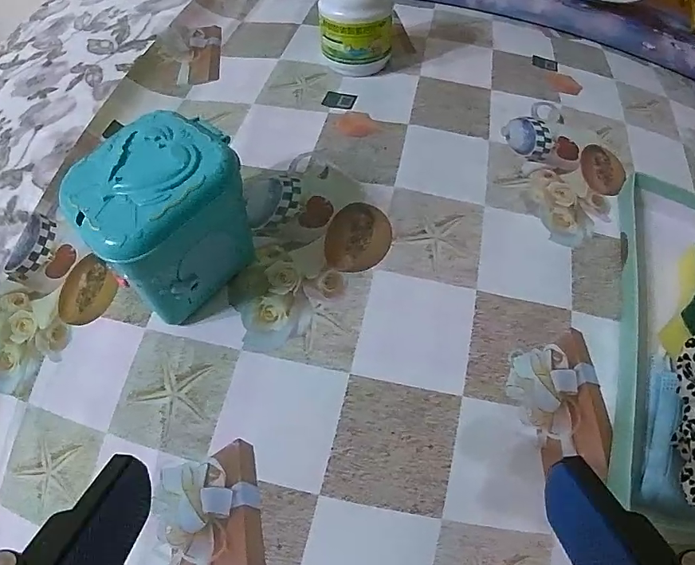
Locate a teal lidded box and estimate the distance from the camera (m). It may not be in the frame, in which case answer "N/A". -> (156, 222), 0.202 metres
